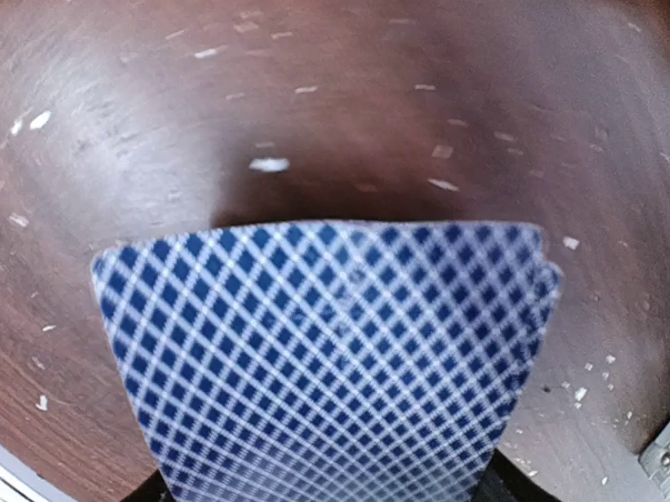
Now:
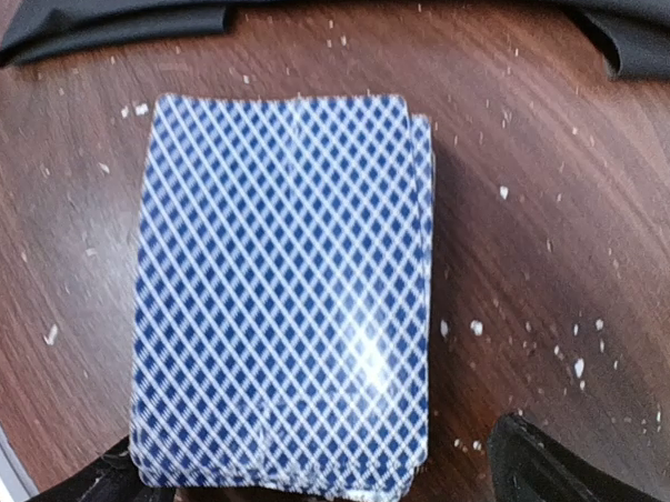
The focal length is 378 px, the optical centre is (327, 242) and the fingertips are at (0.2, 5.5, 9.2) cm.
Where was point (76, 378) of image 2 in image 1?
[84, 435]
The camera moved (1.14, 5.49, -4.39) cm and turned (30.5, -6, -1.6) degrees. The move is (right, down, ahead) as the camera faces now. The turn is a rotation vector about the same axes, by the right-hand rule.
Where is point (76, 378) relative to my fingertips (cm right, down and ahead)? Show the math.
In image 1: (84, 435)
Lens distortion: too large to triangulate
Depth ≈ 10.0 cm
Right of the camera ≈ -8.2 cm
Down from the camera ≈ 4.4 cm
From the fingertips = (right, down, depth) - fingertips = (-8.2, 4.4, 10.0) - (0.2, 5.5, 9.2) = (-8.4, -1.1, 0.8) cm
If I closed now, would that point be between the fingertips? no
